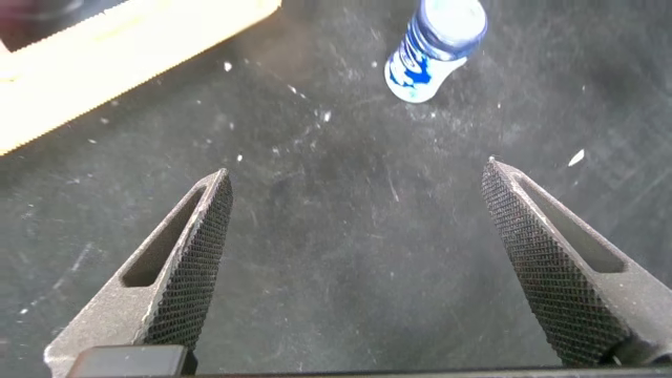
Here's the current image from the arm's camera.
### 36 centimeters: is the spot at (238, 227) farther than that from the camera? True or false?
False

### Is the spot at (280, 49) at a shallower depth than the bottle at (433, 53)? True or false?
False

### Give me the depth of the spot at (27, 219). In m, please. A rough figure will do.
The camera is 0.23 meters from the spot at (27, 219).

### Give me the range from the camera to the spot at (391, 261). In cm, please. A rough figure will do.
Maybe 26 centimeters.

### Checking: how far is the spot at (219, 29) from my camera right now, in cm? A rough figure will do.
Looks like 27 centimeters.

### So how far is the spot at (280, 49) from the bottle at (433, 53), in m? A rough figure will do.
About 0.13 meters apart.

